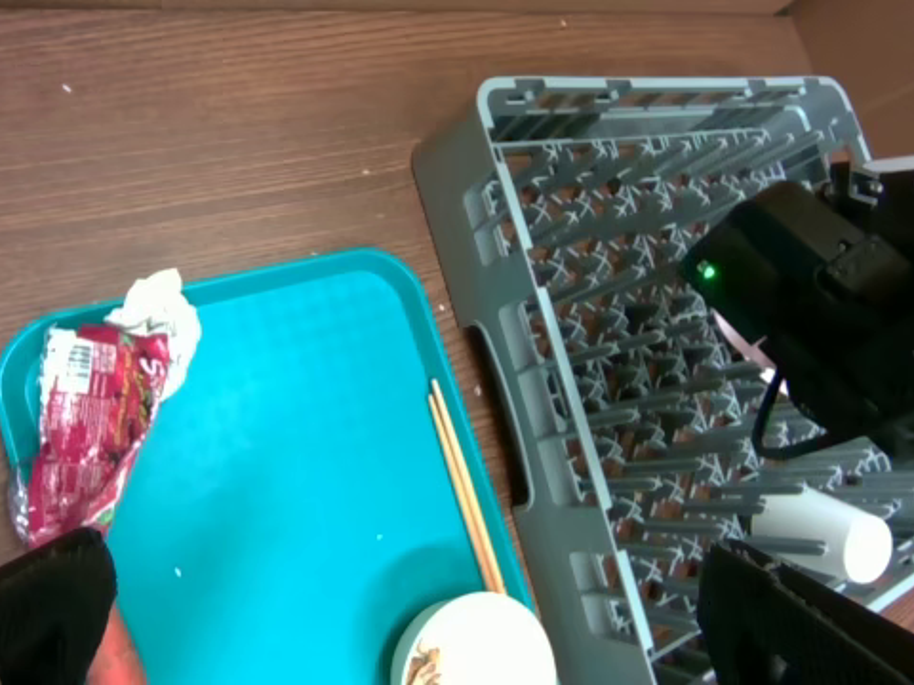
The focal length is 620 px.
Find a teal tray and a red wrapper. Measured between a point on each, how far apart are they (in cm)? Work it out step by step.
Teal tray: at (288, 541), depth ~ 42.9 cm
Red wrapper: at (107, 364), depth ~ 37.7 cm
Gap across the image ~ 16.0 cm
Depth gap = 42.9 - 37.7 = 5.2 cm
Distance = sqrt(gap across the image**2 + depth gap**2) = sqrt(16.0**2 + 5.2**2) = 16.8 cm
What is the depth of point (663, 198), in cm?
61.9
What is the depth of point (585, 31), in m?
0.683
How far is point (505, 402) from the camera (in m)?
0.497
